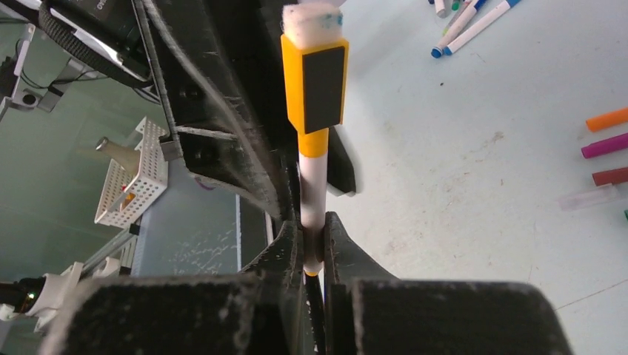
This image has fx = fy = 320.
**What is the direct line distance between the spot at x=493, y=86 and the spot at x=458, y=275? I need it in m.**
0.227 m

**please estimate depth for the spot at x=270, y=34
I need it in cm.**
13.7 cm

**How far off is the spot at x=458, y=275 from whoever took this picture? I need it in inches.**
12.3 in

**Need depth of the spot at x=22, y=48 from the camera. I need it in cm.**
64.4 cm

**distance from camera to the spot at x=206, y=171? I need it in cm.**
15.6 cm

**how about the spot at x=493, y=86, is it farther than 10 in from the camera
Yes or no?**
yes

